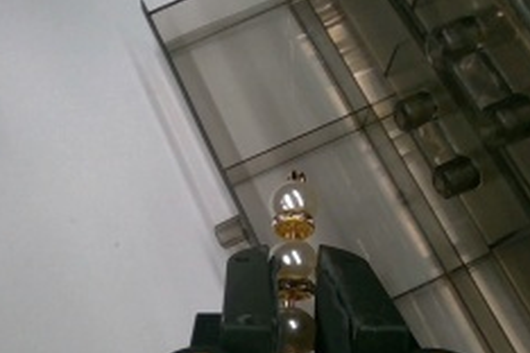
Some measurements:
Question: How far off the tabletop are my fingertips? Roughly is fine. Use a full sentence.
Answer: To bring its tips level with the tabletop, the hand must descend 3 in.

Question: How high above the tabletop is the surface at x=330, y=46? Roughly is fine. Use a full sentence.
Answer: Measured up from the tabletop, the surface at x=330, y=46 is at 0 in.

